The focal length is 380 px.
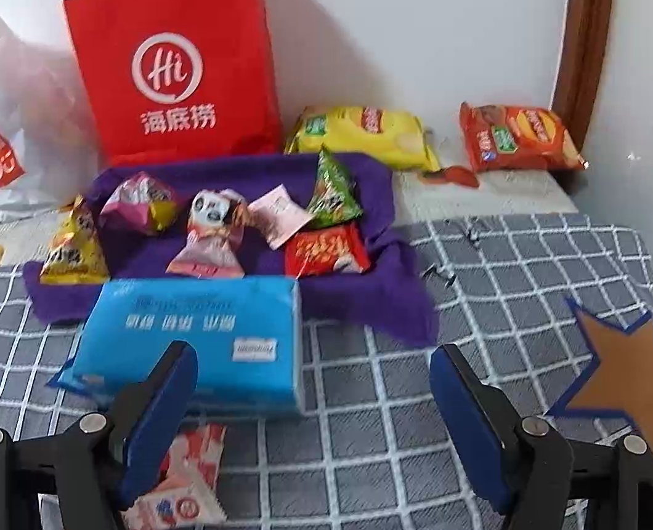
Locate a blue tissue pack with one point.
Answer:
(195, 341)

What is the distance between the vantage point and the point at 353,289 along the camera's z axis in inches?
11.16

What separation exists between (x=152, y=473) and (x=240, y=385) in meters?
0.141

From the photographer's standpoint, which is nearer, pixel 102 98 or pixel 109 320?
pixel 109 320

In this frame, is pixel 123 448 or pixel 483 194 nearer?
pixel 123 448

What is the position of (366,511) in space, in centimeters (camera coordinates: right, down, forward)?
(2.6, 15.3, 19.8)

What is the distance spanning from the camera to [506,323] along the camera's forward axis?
0.292m

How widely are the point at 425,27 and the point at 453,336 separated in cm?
41.9

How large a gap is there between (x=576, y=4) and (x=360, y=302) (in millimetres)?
563

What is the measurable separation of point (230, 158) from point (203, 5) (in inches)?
7.22

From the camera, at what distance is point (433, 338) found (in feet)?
0.941

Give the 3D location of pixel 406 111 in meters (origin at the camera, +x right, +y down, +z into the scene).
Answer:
(0.122, -0.230, 0.530)

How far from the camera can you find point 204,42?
0.332 metres

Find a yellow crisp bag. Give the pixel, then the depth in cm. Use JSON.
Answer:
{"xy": [358, 135], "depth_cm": 44.8}

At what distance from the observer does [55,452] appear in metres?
0.057

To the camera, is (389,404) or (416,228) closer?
(389,404)

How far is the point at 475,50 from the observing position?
46.7 cm

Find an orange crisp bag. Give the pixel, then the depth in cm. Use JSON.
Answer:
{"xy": [519, 138], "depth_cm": 45.9}

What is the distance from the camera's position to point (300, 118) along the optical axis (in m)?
0.478

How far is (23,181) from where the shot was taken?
0.373 metres
